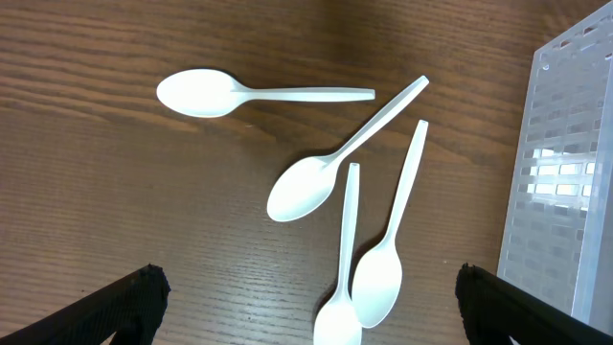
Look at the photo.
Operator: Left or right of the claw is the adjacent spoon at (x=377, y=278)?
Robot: right
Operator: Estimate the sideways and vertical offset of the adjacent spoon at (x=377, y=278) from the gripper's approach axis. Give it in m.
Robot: 0.055 to the right, then 0.111 down
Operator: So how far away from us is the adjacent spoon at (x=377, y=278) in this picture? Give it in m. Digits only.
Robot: 0.246
